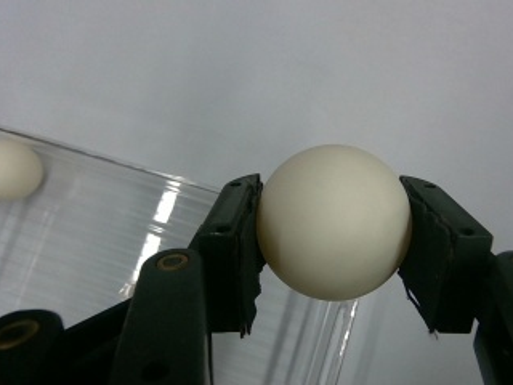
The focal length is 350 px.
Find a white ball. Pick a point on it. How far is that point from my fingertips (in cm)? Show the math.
Where the fingertips would meet: pixel (326, 215), depth: about 11.4 cm
White ball: pixel (2, 170), depth: about 21.2 cm
Forward = object depth - fingertip depth = 21.2 - 11.4 = 9.8 cm
Right of the fingertips: about -19.1 cm
Down from the fingertips: about -2.1 cm
Distance = sqrt(forward^2 + right^2 + down^2) = sqrt(9.8^2 + (-19.1)^2 + (-2.1)^2) = 21.6 cm
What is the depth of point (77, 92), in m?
0.256
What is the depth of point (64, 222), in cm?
24.4
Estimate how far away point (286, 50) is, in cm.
26.2
